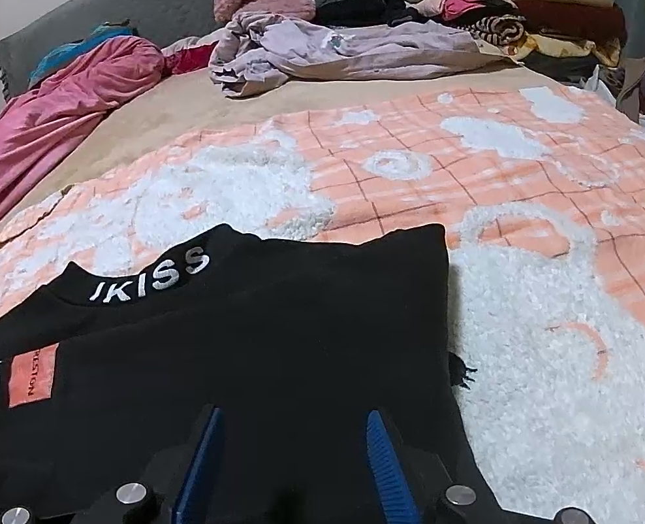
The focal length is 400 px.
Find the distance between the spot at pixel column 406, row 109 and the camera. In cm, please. ~49.5 cm
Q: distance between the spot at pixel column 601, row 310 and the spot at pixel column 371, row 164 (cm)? ~24.2 cm
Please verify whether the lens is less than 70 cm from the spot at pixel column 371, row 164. Yes
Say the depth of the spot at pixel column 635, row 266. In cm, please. ~20.3 cm
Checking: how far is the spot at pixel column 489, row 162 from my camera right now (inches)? ~13.2 in
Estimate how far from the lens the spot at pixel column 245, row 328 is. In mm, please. ~205 mm
